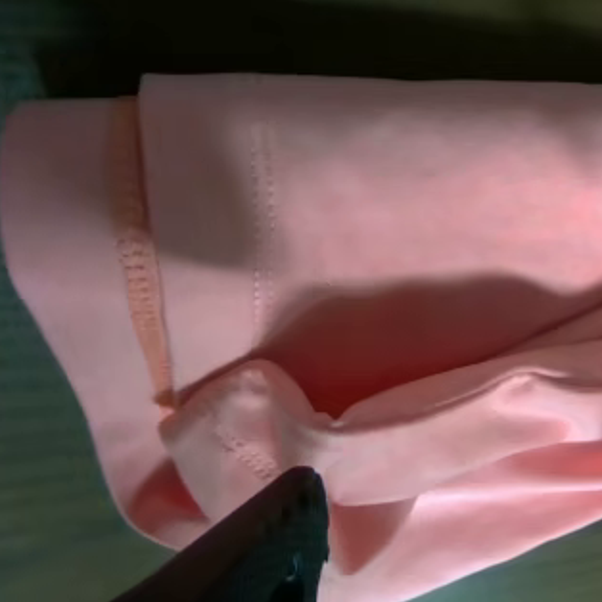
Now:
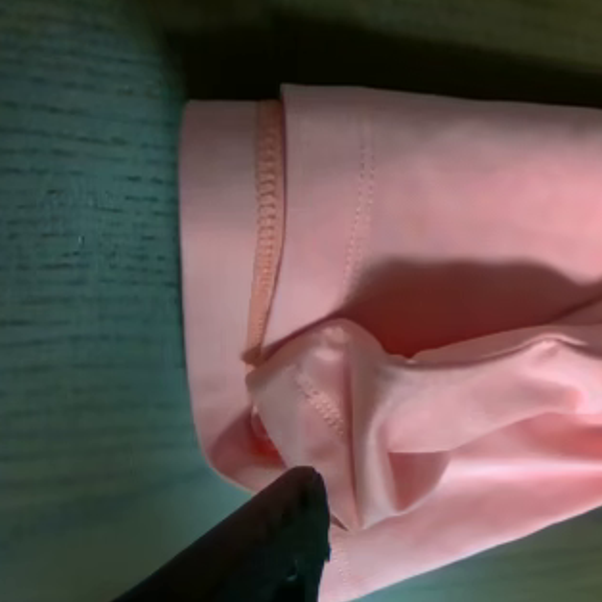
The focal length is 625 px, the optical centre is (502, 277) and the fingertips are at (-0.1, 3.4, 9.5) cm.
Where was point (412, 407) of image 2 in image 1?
[352, 464]
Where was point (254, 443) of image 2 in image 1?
[178, 495]
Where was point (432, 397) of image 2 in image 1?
[380, 448]
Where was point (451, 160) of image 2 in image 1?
[377, 163]
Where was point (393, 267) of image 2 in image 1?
[319, 297]
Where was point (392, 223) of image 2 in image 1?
[308, 246]
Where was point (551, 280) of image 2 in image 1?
[526, 294]
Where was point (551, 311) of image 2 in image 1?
[529, 329]
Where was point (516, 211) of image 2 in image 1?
[472, 219]
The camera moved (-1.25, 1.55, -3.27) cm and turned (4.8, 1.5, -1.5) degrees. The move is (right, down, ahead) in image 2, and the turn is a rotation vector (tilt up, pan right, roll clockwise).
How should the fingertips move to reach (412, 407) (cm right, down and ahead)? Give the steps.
Match in image 1: (352, 464)
Lens distortion: small
Without the rotation = (352, 464) rotated by (-4.8, -1.5, 1.5) degrees = (324, 520)
Parallax in y = 520 − 407 = 113 px
Pixels from centre = 520 − 277 = 243 px
Depth = (focal length × move down − pixels from centre × move ahead) ÷ parallax = (625 × 1.55 − 243 × (-3.27)) ÷ 113 = (968.75 − (-794.61)) ÷ 113 = 1763.36 ÷ 113 = 15.6 cm
Right of the camera = (x − centre x) × depth ÷ focal length = (412 − 502) × 15.6 ÷ 625 = -2.2 cm
Down from the camera = (y − centre y) × depth ÷ focal length = (407 − 277) × 15.6 ÷ 625 = 3.2 cm
Offset = (right, down, depth) − fingertips = (-2.2, 3.2, 15.6) − (-0.1, 3.4, 9.5) = (-2.1, -0.2, 6.1) cm
Is that point where the fingertips would close? no
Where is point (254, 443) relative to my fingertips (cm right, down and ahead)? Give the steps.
Match in image 1: (178, 495)
Lens distortion: small
Without the rotation = (178, 495) rotated by (-4.8, -1.5, 1.5) degrees = (139, 550)
Parallax in x = 139 − 254 = -115 px
Pixels from centre = 139 − 502 = -363 px
Depth = (focal length × move right − pixels from centre × move ahead) ÷ parallax = (625 × (-1.25) − (-363) × (-3.27)) ÷ (-115) = (-781.25 − 1187.01) ÷ (-115) = -1968.26 ÷ (-115) = 17.1 cm
Right of the camera = (x − centre x) × depth ÷ focal length = (254 − 502) × 17.1 ÷ 625 = -6.8 cm
Down from the camera = (y − centre y) × depth ÷ focal length = (443 − 277) × 17.1 ÷ 625 = 4.5 cm
Offset = (right, down, depth) − fingertips = (-6.8, 4.5, 17.1) − (-0.1, 3.4, 9.5) = (-6.7, 1.1, 7.6) cm
Is that point where the fingertips would close? no
